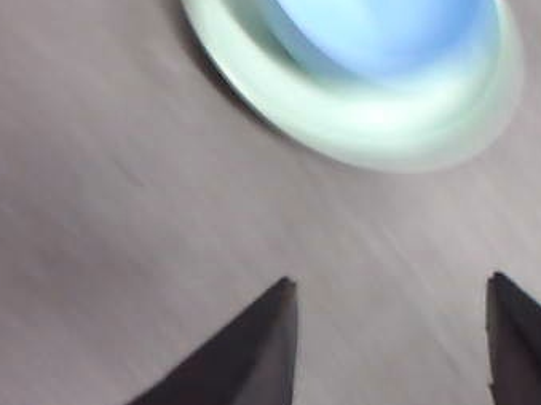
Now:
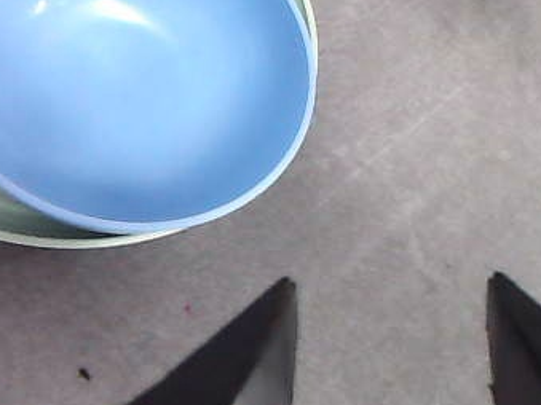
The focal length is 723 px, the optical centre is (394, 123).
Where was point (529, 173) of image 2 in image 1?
out of view
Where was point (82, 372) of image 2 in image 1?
out of view
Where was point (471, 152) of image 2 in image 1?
[491, 224]
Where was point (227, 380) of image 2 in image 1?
on the gripper
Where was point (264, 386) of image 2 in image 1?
on the gripper
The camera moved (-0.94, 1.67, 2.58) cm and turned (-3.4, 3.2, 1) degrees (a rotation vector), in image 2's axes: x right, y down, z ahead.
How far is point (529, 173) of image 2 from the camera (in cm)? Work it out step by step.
Same point in image 1: out of view, so can't triangulate
Depth by eye ≈ 41.0 cm
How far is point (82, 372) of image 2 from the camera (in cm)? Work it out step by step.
Same point in image 1: out of view, so can't triangulate
Depth by eye ≈ 26.7 cm
